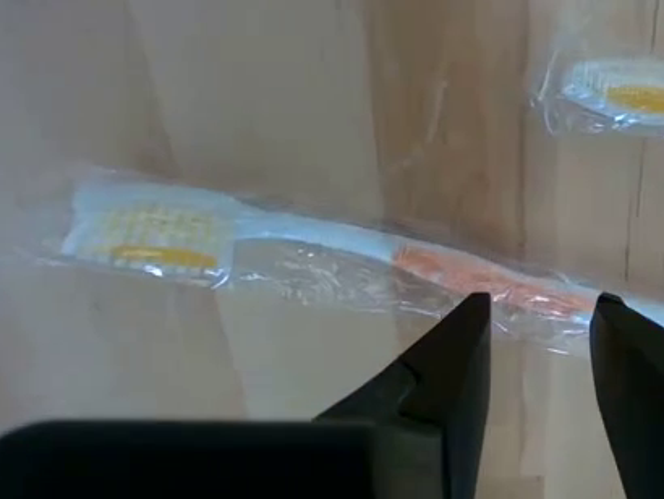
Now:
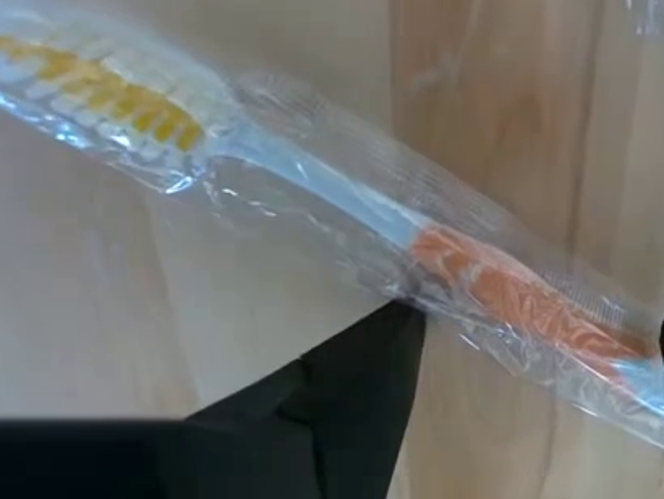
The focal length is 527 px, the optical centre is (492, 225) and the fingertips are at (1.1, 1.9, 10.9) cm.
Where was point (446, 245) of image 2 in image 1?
[423, 261]
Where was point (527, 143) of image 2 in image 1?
[481, 197]
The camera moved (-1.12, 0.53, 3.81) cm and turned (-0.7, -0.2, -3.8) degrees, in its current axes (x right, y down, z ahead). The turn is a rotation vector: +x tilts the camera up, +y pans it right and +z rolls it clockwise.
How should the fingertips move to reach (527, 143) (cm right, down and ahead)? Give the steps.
Match in image 1: (481, 197)
Lens distortion: small
Without the rotation = (481, 197) rotated by (0.7, 0.2, 3.8) degrees = (485, 190)
Shift in y = 190 − 143 = 47 px
Pixels from centre = 190 − 225 = -35 px
Depth = (focal length × move down − pixels from centre × move ahead) ÷ shift = (527 × 0.53 − (-35) × 3.81) ÷ 47 = (279.31 − (-133.35)) ÷ 47 = 412.66 ÷ 47 = 8.8 cm
Right of the camera = (x − centre x) × depth ÷ focal length = (527 − 492) × 8.8 ÷ 527 = 0.6 cm
Down from the camera = (y − centre y) × depth ÷ focal length = (143 − 225) × 8.8 ÷ 527 = -1.4 cm
Offset = (right, down, depth) − fingertips = (0.6, -1.4, 8.8) − (1.1, 1.9, 10.9) = (-0.5, -3.3, -2.1) cm
Between the fingers? no
